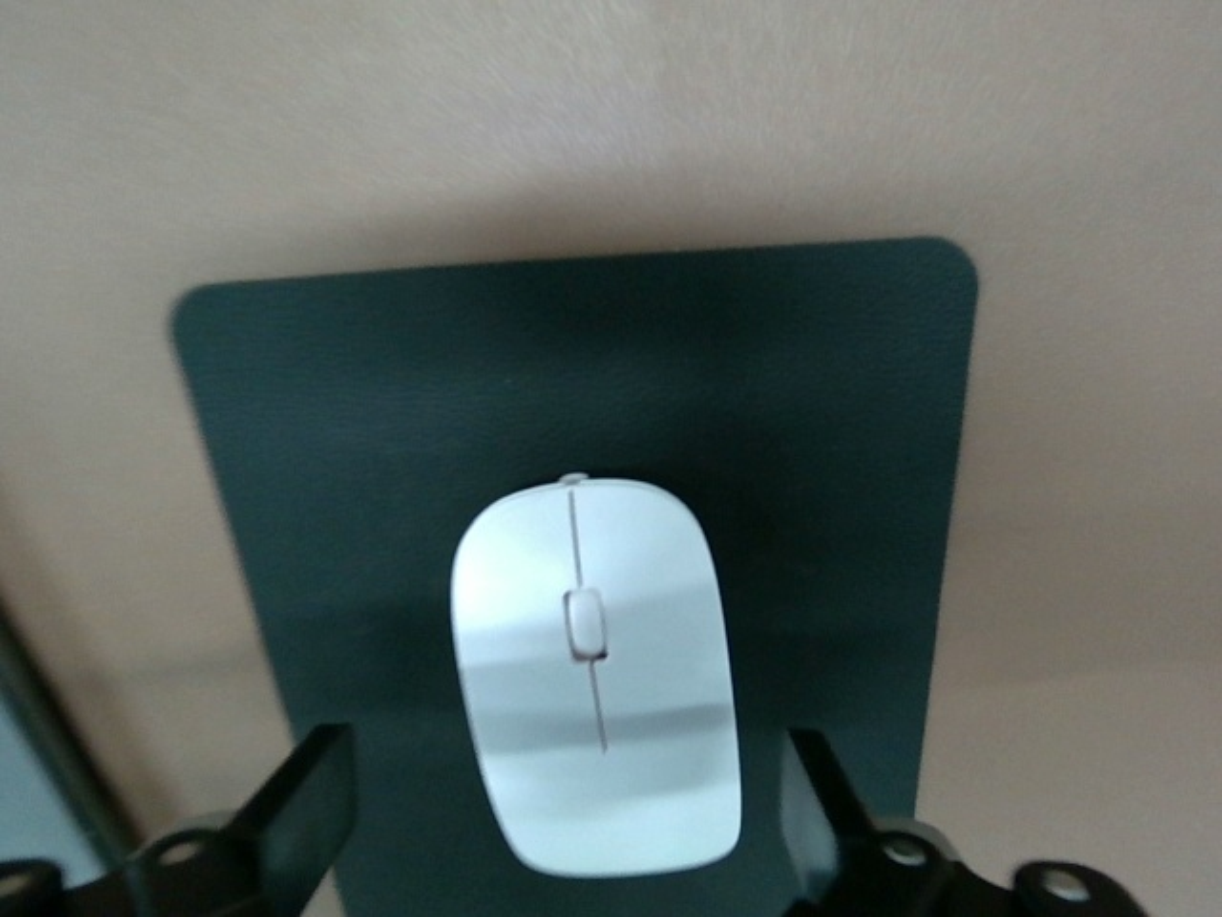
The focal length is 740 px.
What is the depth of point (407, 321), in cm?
15.1
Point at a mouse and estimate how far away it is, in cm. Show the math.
Pixel: (592, 650)
Endpoints: (463, 696), (727, 657)
Apparent size = √((727 - 463)² + (696 - 657)²) = 267 px
Real size ≈ 5.9 cm
Depth = focal length · real size / apparent size = 740 · 5.9 / 267 = 16.4 cm
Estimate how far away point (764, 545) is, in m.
0.17
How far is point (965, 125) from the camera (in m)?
0.14
